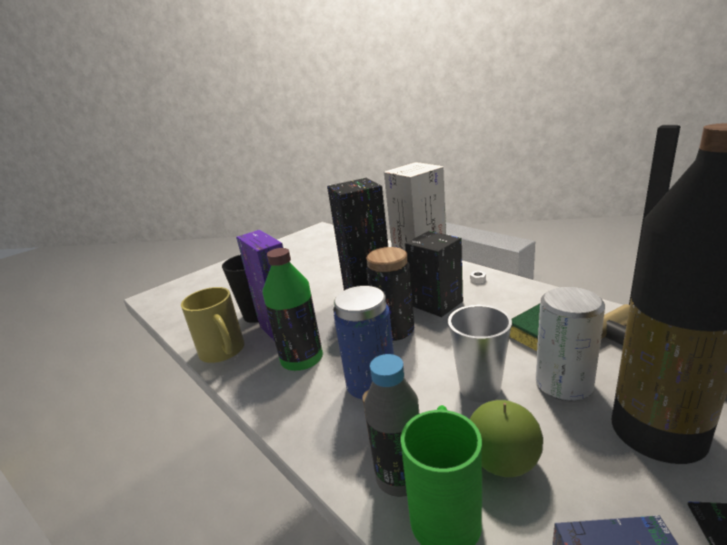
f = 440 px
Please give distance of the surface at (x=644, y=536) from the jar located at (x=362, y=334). Approximately 308 mm.
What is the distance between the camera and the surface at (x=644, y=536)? Approximately 342 mm.
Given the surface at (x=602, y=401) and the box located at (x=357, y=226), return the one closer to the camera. The surface at (x=602, y=401).
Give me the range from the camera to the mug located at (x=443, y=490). Approximately 340 mm.
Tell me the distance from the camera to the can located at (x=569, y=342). Approximately 480 mm.
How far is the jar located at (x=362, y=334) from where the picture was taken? Approximately 509 mm.
